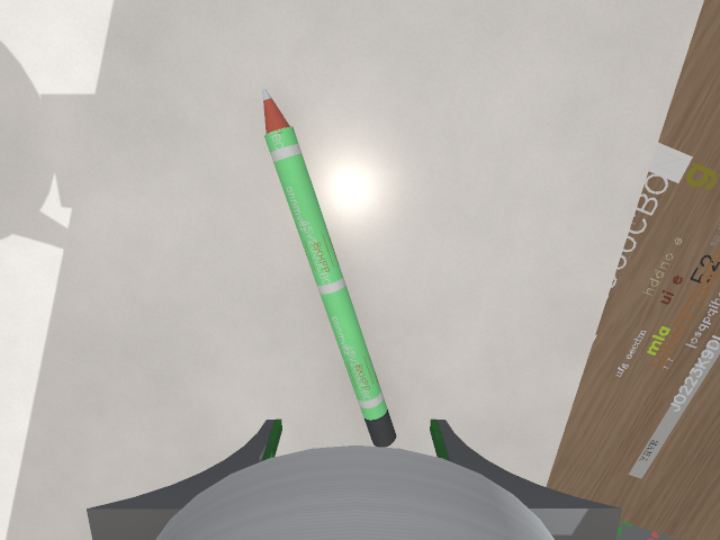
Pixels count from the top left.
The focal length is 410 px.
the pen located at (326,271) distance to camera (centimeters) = 15
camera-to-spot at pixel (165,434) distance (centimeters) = 18
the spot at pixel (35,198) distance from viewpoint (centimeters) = 16
